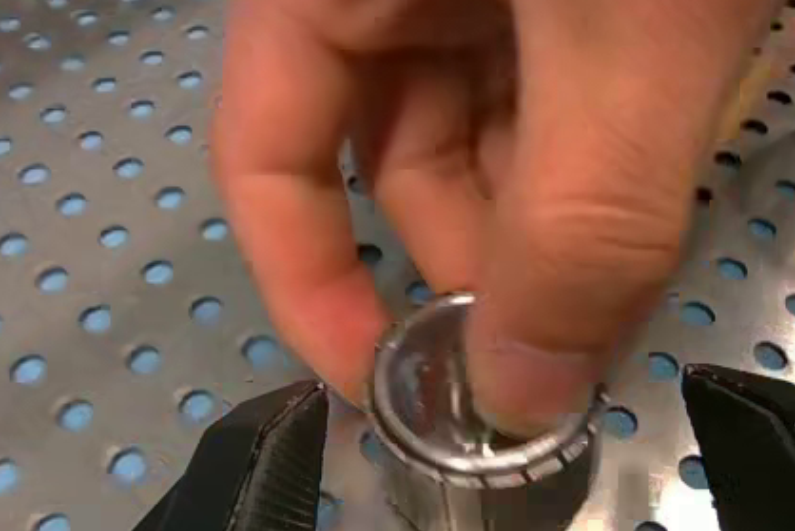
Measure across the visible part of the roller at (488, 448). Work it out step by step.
Physical size: about 4.1 cm
Edge pixels: (375, 360), (573, 515)
Size in pixels = sqrt((573 - 375)^2 + (515 - 360)^2) = 251 px
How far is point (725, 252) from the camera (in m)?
0.176
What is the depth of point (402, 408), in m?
0.117
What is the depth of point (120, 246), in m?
0.186
